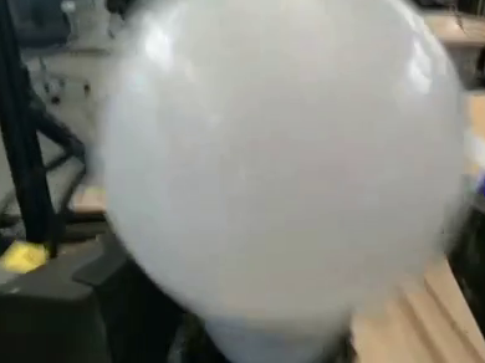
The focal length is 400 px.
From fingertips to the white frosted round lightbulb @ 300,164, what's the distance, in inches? Roughly 1.9 in.
